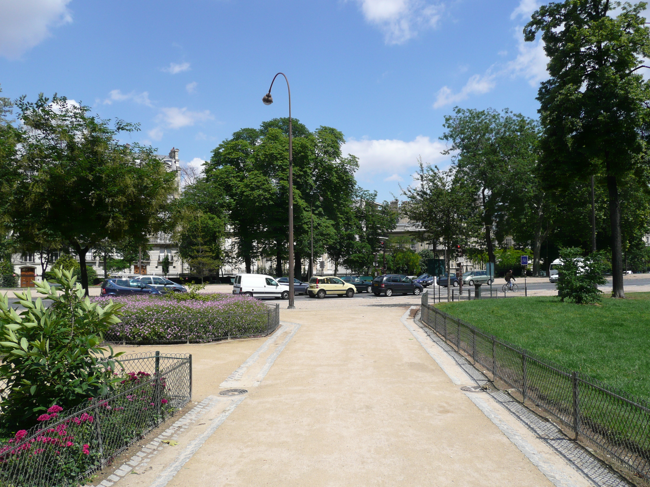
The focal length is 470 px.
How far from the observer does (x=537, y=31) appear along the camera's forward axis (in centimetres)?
2538

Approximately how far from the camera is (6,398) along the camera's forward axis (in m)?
4.66

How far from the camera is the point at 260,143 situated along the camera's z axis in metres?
46.8

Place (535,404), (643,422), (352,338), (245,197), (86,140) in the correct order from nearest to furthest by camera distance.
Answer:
1. (643,422)
2. (535,404)
3. (352,338)
4. (86,140)
5. (245,197)

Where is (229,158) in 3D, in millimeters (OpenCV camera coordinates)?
(-9450, -8483, 46531)

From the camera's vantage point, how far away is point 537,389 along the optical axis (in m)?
6.86

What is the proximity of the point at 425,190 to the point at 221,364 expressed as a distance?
19817mm

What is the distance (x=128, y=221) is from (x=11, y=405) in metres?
16.2

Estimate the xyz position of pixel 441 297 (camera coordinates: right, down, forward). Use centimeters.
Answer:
(769, 356, 3080)

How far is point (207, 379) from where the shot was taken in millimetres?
8562

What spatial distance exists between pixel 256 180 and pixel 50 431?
3669 centimetres

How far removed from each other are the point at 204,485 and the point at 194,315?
8735 millimetres

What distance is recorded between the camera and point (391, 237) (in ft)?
237

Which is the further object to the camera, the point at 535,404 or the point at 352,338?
the point at 352,338

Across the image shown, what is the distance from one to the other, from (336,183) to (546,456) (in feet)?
129

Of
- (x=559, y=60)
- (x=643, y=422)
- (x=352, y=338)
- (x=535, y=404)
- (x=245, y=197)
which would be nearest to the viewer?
(x=643, y=422)

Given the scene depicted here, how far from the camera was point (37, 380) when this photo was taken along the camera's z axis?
4.49 m

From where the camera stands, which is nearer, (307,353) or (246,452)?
(246,452)

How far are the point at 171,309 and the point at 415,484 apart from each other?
9895mm

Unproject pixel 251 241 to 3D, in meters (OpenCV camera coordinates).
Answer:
(-7.13, -0.17, 45.16)

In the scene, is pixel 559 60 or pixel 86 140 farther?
pixel 559 60

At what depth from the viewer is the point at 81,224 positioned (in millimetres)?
19094

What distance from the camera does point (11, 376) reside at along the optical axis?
179 inches
